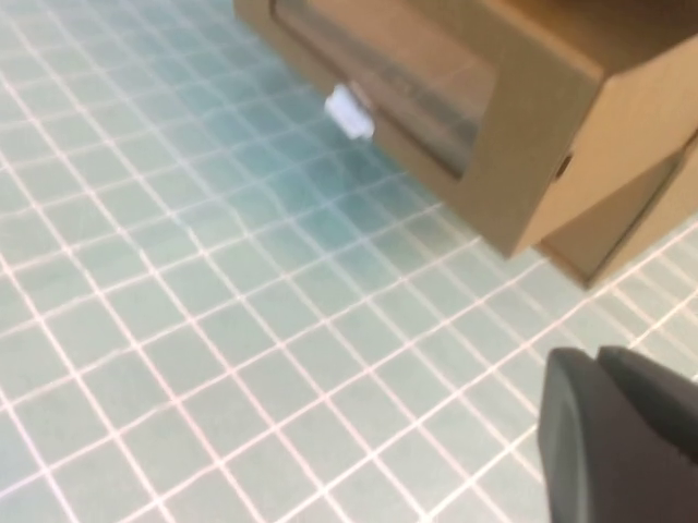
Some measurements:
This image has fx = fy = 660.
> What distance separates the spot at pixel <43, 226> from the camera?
18.6 inches.
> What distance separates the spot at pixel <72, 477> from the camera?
14.2 inches.
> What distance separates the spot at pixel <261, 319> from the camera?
17.9 inches.
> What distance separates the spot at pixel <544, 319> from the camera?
20.2 inches.
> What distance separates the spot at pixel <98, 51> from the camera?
24.6 inches.
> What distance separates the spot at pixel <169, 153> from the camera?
21.7 inches.
